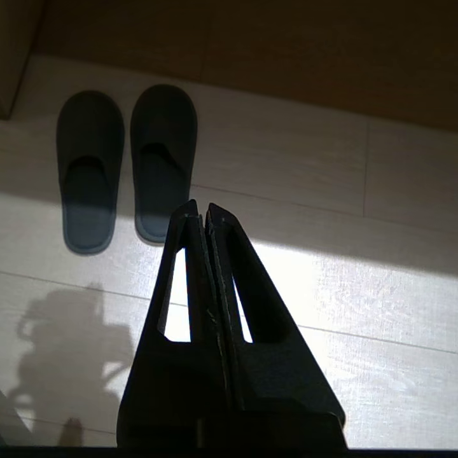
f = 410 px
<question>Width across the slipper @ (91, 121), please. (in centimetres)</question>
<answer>9.7 cm</answer>
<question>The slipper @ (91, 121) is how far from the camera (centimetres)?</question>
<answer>64.6 cm</answer>
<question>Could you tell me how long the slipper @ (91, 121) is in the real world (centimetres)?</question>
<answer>26.9 cm</answer>
